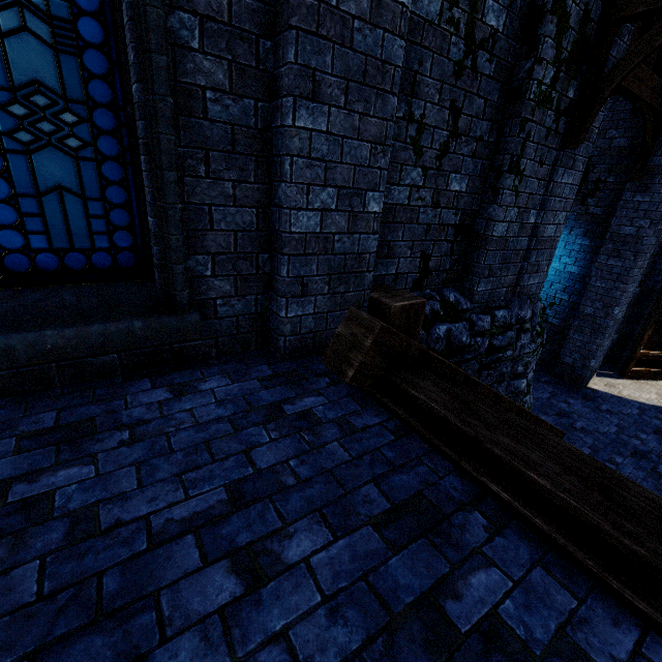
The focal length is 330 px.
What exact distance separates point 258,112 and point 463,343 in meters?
3.49

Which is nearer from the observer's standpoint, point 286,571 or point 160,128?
point 286,571

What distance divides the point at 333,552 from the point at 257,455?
725mm

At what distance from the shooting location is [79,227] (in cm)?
252

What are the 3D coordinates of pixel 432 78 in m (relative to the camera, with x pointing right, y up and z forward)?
(0.99, 2.46, 3.22)

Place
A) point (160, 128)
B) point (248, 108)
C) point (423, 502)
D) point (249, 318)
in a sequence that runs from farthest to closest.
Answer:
point (249, 318) → point (248, 108) → point (160, 128) → point (423, 502)

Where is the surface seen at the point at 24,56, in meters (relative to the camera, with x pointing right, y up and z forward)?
(-1.91, 1.71, 2.06)

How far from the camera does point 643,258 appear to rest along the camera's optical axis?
798 cm

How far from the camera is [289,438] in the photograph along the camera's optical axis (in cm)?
217

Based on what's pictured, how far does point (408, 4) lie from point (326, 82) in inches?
36.5

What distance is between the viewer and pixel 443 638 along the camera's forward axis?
4.12ft

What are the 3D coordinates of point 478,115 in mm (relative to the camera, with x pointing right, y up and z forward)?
(1659, 2428, 3727)

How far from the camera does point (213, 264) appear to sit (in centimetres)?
274

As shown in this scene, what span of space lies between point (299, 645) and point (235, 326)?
233 centimetres

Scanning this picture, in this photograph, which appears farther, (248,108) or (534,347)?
(534,347)

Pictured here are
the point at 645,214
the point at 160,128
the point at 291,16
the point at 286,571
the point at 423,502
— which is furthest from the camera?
the point at 645,214

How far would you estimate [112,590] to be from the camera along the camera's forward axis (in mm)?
1304

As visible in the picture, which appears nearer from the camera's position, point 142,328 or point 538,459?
point 538,459

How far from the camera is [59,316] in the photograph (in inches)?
86.9

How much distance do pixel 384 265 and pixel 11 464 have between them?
3417 millimetres

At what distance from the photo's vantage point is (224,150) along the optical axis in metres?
2.47

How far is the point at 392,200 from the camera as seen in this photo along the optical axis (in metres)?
3.51

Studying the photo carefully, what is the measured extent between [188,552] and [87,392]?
1.59 metres
